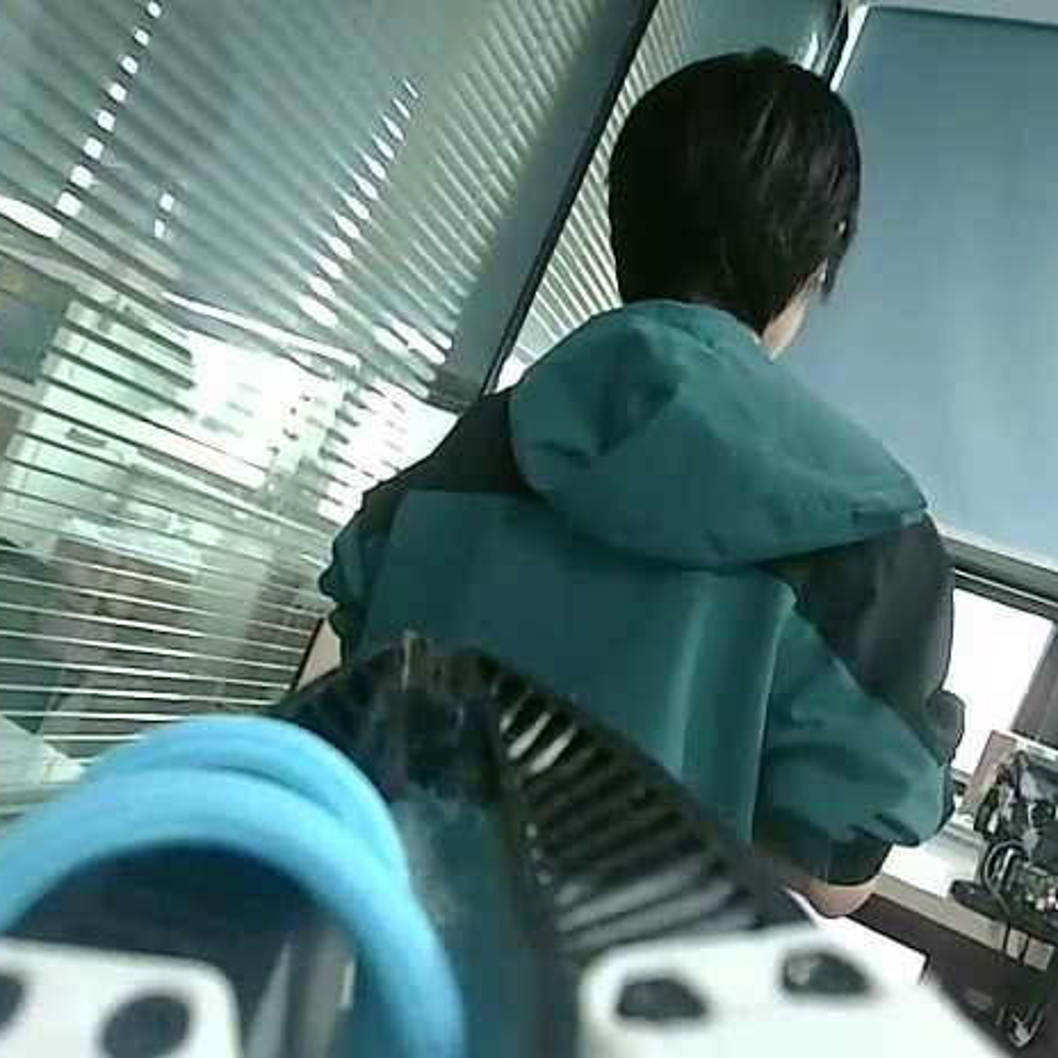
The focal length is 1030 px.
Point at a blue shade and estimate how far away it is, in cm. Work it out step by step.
Location: (1029, 306)
Edges: (990, 538), (1051, 31)
Size in the image = sqrt((1051 - 990)^2 + (538 - 31)^2) = 511 px
Physical size ≈ 104.7 cm
Distance from the camera = focal length * physical size / size in the image = 1030 * 104.7 / 511 = 211.0 cm
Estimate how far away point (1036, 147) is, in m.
2.09
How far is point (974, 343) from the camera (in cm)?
209.4
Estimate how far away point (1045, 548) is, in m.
2.02
